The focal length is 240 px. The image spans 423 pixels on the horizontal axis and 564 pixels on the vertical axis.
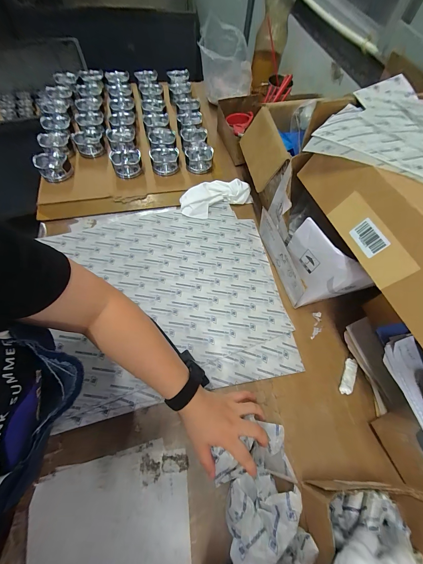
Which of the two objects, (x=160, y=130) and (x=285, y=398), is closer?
(x=285, y=398)

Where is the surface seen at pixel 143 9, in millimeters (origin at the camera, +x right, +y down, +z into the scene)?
(-509, -2032, 1759)

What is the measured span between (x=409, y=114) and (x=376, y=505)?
60.3 cm

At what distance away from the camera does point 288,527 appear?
30.1cm

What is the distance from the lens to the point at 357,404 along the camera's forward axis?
1.469 ft

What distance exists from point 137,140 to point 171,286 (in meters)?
0.565

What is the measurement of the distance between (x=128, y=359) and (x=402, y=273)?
1.226 feet

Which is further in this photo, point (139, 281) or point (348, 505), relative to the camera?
point (139, 281)

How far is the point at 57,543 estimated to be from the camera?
0.340 meters

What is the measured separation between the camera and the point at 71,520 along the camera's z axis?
353 mm

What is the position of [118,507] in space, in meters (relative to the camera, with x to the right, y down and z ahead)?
(-0.146, 0.352, 0.367)

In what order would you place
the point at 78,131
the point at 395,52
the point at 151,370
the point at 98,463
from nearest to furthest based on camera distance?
the point at 151,370 < the point at 98,463 < the point at 395,52 < the point at 78,131

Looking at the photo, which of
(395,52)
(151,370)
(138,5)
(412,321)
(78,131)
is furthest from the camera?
(138,5)

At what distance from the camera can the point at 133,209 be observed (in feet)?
2.137

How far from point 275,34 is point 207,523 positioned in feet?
4.215

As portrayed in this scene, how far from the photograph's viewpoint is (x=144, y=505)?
370 millimetres

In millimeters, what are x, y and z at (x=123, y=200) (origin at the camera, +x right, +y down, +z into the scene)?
(-242, -225, 649)

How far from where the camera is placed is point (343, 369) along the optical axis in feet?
1.563

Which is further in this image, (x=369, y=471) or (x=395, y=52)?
(x=395, y=52)

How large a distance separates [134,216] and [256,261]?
34.0 centimetres

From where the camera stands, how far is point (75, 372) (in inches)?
11.51

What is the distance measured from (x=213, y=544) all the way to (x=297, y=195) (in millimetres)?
650

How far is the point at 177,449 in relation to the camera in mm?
402
